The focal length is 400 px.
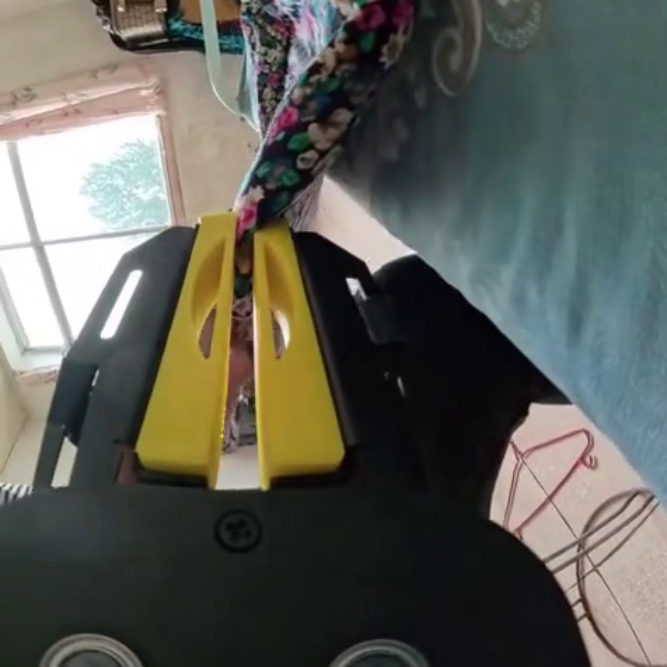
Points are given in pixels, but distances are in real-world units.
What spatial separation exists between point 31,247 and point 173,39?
2503 millimetres

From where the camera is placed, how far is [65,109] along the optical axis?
83.62 inches

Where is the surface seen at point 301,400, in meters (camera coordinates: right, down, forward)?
(-0.006, 0.013, 0.075)

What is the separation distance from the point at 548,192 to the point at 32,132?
339.5 centimetres

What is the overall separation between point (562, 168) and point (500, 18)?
6.4 cm

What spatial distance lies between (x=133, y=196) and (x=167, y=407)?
347.1 cm

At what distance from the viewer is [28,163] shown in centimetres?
245.6

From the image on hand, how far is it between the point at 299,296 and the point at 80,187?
11.749 ft

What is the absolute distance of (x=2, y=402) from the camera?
328.6 cm

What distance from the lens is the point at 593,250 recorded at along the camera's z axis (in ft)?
0.38

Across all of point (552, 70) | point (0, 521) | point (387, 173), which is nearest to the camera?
point (0, 521)

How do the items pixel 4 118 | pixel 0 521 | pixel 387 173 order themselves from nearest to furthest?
pixel 0 521 → pixel 387 173 → pixel 4 118

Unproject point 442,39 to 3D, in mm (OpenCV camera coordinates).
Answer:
(60, -134, 155)

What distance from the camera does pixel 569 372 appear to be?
139 millimetres

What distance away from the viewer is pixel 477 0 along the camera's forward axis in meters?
0.12

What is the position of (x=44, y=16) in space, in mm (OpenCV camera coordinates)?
(-1971, -2147, 1635)

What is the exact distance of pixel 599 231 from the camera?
111 mm

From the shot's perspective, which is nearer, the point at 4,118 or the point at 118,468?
the point at 118,468

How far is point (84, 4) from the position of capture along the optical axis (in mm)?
1691

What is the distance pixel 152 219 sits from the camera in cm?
307.9

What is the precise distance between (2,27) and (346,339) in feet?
11.39

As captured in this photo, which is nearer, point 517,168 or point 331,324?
point 331,324

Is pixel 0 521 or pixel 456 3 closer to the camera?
pixel 0 521
